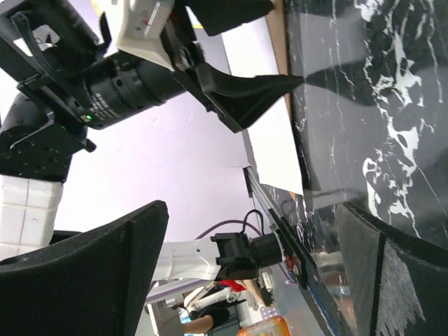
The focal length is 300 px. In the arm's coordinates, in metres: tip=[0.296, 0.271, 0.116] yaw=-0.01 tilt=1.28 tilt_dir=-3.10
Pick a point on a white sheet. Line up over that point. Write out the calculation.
White sheet: pixel (247, 40)
Where the gripper would land: (425, 160)
Error right in the picture ≈ -0.350 m
Error up in the picture ≈ -0.119 m (measured parallel to the ground, though from here the point appears above the landing spot)
Picture right, in the arm's axes = (cos(yaw), sin(yaw)) = (cos(-0.01), sin(-0.01)) = (1.000, -0.010)
Picture up, in the arm's axes = (-sin(yaw), cos(yaw)) = (0.010, 1.000)
Move = error right × picture right + error up × picture up = -0.350 × (1.000, -0.010) + (-0.119) × (0.010, 1.000) = (-0.351, -0.115) m
Target = tip + move = (0.296, 0.271) + (-0.351, -0.115) = (-0.055, 0.156) m
Length of the move = √((-0.351)² + (-0.115)²) = 0.369 m
Lined up before the move (within 0.02 m)? 0.369 ≥ 0.02, so no
